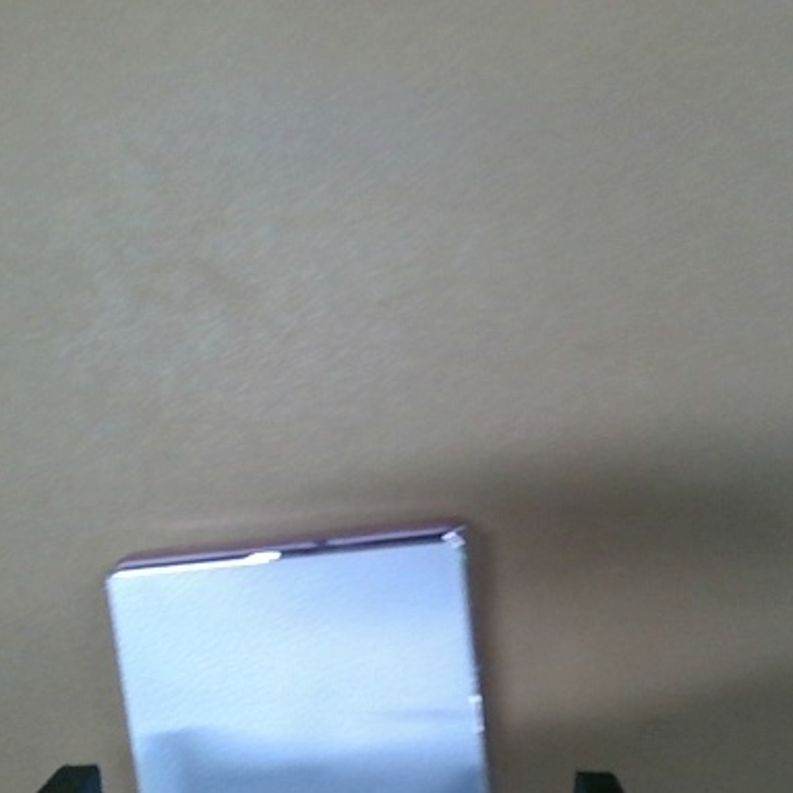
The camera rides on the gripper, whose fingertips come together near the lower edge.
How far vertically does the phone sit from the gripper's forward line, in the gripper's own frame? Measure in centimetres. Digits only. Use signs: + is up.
1.9
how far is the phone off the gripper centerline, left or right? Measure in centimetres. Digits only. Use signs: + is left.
0.9
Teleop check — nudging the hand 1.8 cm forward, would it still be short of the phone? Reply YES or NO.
NO
